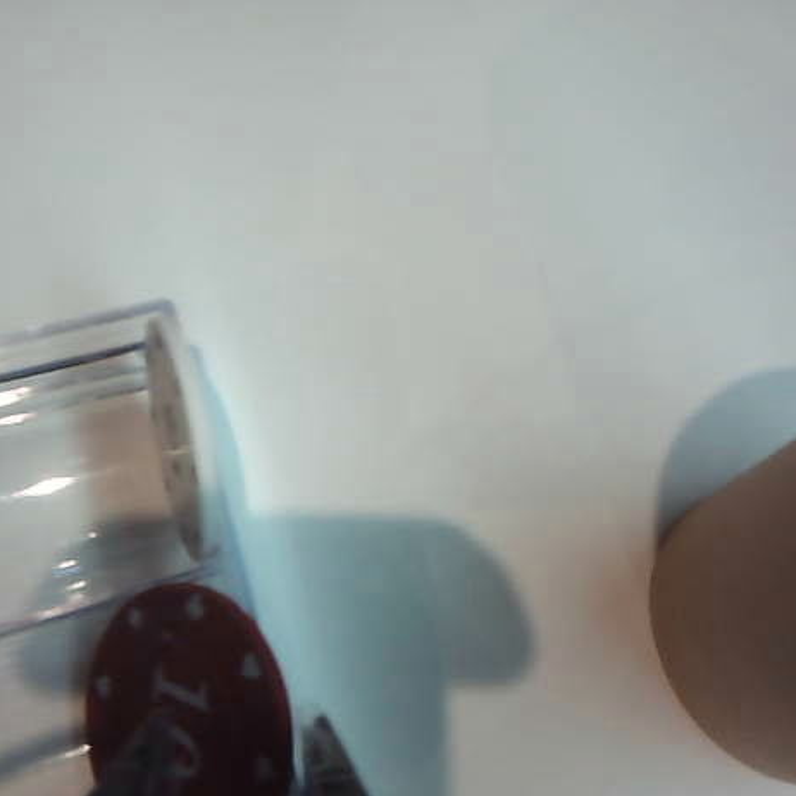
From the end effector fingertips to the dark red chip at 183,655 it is 10 mm.
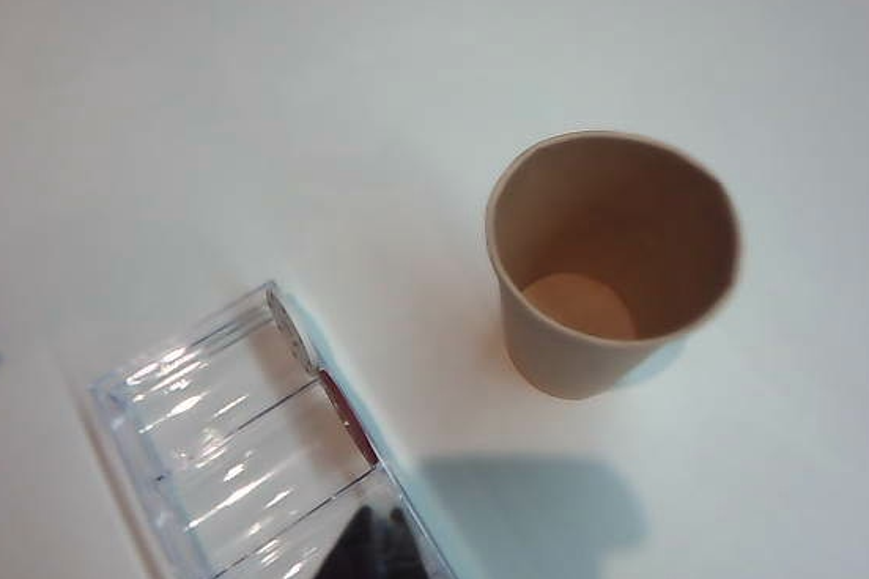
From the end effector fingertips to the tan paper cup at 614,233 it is 191 mm.
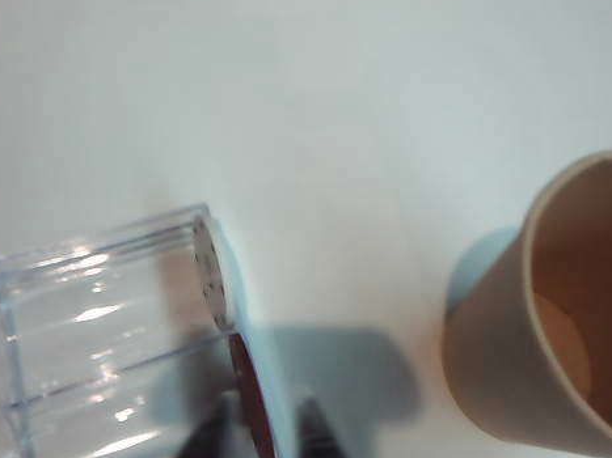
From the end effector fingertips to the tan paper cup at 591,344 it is 157 mm.
